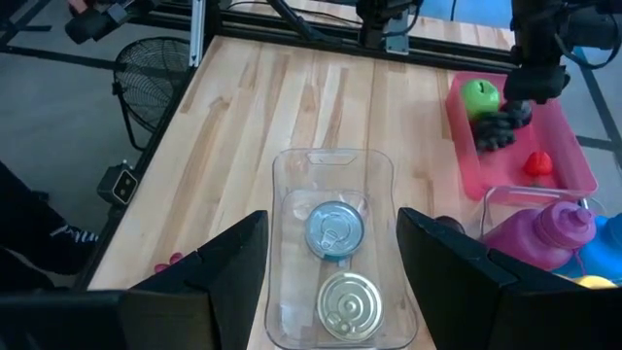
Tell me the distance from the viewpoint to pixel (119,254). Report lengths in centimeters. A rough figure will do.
46 centimetres.
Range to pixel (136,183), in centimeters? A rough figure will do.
51 centimetres.
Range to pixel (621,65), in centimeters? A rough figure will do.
208 centimetres.
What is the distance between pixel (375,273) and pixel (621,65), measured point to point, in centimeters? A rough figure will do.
268 centimetres.
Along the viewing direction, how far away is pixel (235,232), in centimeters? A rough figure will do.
8 centimetres.
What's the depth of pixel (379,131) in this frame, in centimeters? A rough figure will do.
61 centimetres.
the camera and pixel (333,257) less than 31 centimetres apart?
No.
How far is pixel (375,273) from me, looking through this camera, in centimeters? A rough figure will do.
47 centimetres.
